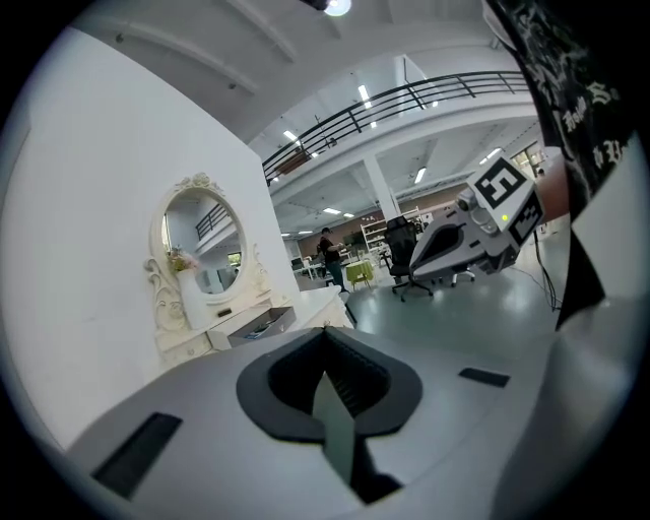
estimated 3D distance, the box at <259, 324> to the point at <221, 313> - 207 millimetres.
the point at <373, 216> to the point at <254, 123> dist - 4064 millimetres.
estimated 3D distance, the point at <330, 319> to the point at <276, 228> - 859 millimetres.
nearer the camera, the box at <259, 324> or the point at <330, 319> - The box at <259, 324>.
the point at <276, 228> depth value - 1223 millimetres.
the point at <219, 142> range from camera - 795 millimetres.
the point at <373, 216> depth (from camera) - 4594 millimetres.
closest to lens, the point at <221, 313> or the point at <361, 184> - The point at <221, 313>.
